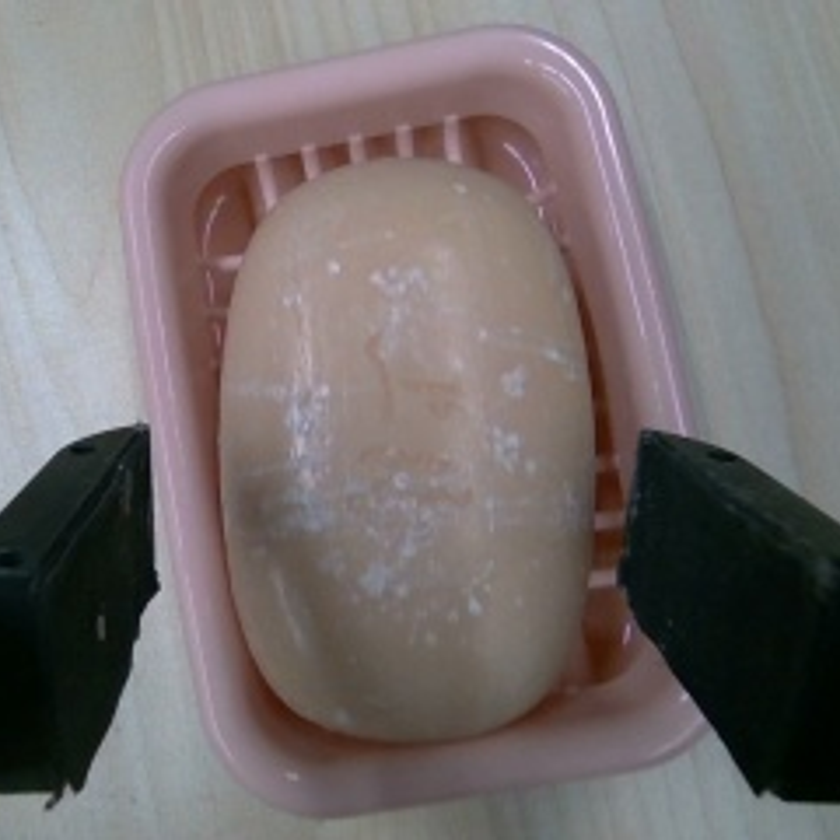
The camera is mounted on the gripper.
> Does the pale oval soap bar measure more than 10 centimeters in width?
no
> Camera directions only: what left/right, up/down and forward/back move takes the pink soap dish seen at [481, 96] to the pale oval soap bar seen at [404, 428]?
1.5 centimeters to the left, 5.6 centimeters down, 1.9 centimeters back
